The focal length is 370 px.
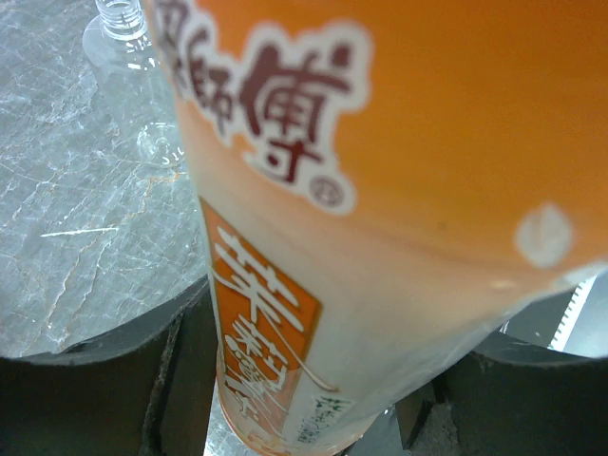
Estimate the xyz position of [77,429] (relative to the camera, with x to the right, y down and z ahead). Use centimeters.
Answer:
(-3.6, 3.1, 5.7)

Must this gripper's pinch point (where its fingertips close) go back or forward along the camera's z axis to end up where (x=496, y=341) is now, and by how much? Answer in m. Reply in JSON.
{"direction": "back", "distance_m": 0.069}

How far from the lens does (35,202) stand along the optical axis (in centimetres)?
35.9

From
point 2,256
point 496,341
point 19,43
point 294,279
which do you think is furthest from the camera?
point 19,43

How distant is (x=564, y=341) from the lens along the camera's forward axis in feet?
1.32

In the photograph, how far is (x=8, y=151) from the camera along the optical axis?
0.37 meters

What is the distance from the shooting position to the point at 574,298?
42.3 cm

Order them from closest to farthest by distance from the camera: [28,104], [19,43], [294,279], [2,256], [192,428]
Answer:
[294,279] < [192,428] < [2,256] < [28,104] < [19,43]

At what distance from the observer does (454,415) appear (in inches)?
3.02

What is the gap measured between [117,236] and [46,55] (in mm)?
245

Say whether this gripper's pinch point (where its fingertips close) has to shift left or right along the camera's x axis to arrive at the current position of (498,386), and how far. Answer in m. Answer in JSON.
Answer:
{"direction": "right", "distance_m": 0.032}

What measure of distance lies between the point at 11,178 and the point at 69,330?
168 mm

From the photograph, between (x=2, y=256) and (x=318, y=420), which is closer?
(x=318, y=420)

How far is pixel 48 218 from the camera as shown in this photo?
355 millimetres

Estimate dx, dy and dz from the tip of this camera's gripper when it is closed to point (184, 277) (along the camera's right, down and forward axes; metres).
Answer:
(-0.118, 0.028, 0.208)

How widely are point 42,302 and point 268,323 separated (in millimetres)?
348

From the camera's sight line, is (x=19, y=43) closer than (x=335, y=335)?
No

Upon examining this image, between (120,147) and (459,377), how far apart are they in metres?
0.41

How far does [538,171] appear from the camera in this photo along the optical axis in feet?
0.14

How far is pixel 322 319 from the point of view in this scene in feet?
0.20

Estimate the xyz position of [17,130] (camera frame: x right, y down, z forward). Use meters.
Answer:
(-0.304, -0.103, 0.383)

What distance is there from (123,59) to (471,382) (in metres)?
0.31

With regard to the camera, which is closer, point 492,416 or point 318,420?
point 492,416

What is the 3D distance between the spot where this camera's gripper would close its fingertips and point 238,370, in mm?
61

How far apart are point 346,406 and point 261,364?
2.3cm

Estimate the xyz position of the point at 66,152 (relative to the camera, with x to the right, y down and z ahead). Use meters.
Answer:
(-0.254, -0.080, 0.383)

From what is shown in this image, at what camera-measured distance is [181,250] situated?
14.43 inches
